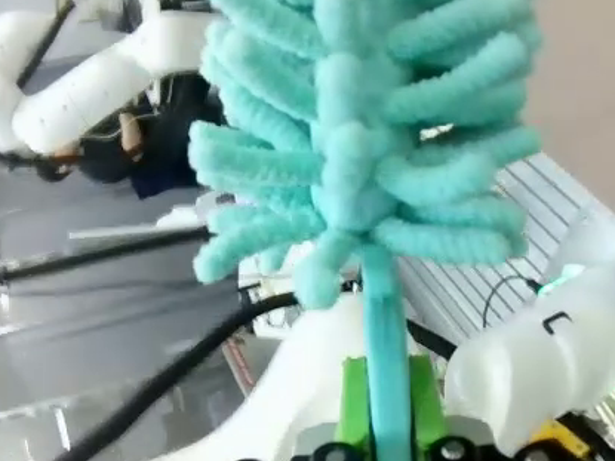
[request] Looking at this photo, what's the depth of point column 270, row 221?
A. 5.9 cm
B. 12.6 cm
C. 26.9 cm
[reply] B.
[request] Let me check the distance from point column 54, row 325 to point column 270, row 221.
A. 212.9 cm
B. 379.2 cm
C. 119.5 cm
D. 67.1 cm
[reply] B.
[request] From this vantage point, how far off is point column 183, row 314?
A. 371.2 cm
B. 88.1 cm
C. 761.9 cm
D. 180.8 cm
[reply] A.
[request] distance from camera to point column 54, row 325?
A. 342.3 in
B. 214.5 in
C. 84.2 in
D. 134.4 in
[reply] D.
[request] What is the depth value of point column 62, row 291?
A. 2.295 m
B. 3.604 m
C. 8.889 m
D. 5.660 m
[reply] B.
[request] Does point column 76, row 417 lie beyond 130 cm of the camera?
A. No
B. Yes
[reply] B.
